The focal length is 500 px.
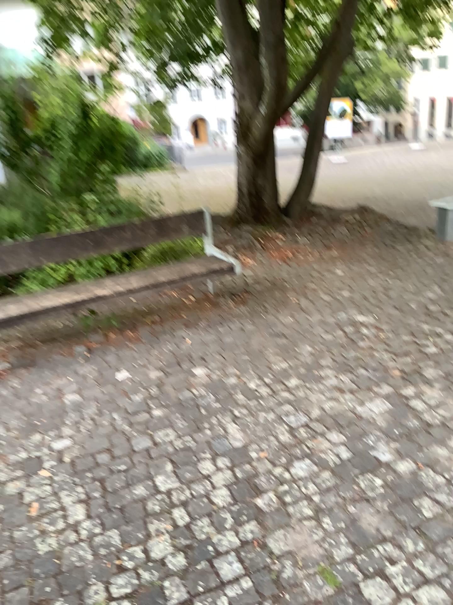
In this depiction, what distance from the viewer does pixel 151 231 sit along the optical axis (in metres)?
3.99

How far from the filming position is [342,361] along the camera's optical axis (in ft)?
9.85

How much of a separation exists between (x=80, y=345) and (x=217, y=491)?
6.01 ft

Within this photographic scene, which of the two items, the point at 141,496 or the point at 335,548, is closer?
the point at 335,548

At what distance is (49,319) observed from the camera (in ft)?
13.0

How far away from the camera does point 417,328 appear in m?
3.36

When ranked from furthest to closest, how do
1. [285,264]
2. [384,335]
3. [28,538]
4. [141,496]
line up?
[285,264] > [384,335] > [141,496] > [28,538]

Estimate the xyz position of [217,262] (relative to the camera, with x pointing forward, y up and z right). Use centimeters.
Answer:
(392, 30, -8)

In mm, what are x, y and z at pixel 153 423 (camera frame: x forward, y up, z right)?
(2551, -620, -376)

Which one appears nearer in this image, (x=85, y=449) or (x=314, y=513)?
(x=314, y=513)

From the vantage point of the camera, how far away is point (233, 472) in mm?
2158

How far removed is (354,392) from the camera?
8.76 feet

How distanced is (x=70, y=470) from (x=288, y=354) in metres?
1.47

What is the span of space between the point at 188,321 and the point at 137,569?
2220 millimetres

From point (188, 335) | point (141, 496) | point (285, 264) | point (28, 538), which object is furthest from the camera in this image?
point (285, 264)

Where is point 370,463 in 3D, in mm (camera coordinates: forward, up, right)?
(2146, -693, 611)

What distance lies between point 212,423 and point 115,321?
1.66 meters

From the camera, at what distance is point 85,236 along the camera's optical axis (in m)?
3.82

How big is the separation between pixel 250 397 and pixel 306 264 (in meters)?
2.48

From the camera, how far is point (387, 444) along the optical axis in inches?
88.7

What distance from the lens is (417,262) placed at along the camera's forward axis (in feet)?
15.5

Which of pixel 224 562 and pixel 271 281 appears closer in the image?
pixel 224 562

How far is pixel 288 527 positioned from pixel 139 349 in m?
1.81
